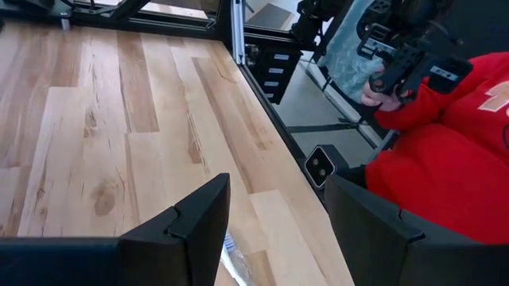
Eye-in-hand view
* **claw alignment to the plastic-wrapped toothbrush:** 3.4 centimetres to the left; 13.8 centimetres down
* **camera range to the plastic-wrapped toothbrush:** 25.6 centimetres
